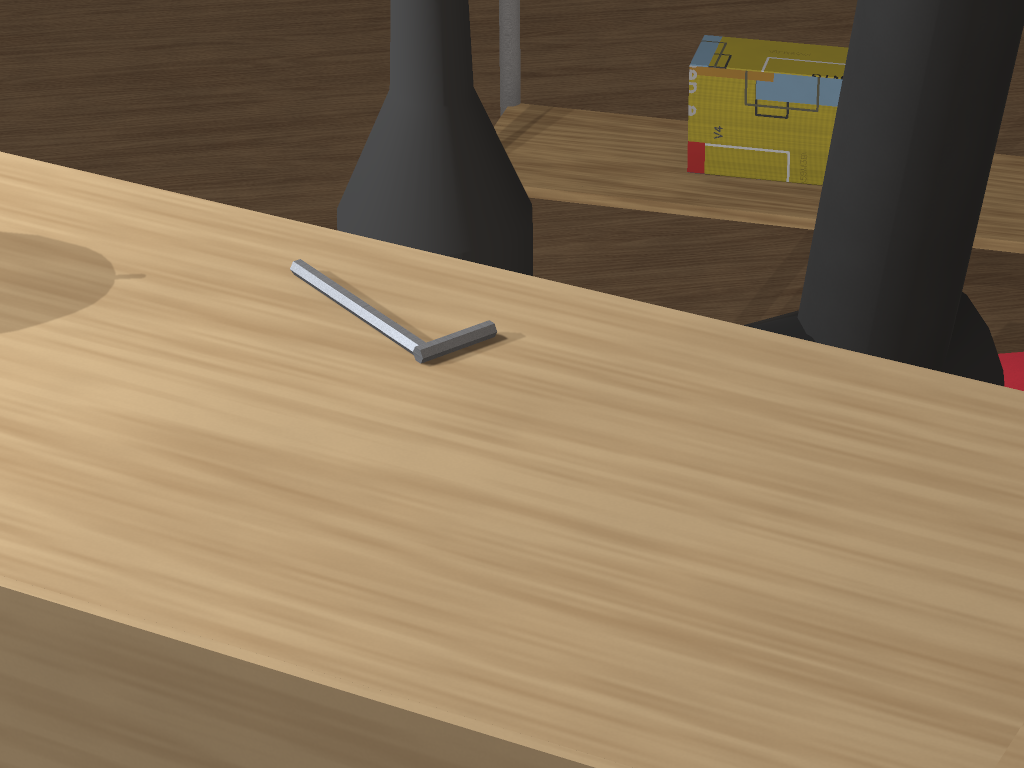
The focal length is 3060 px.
Camera-to-hex key at pixel column 389, row 325 range, in centimeters? 88 cm
Which sits in front relative to the camera, the surface at column 745, row 118 or the surface at column 998, row 331? the surface at column 745, row 118
depth of the surface at column 946, row 344
I need it in centimeters. 120 cm
Please tell me whether the surface at column 965, row 366 or the surface at column 501, row 372 is farther from the camera. the surface at column 965, row 366
Need depth of the surface at column 782, row 26 from the camera. I need it in centimeters. 393 cm
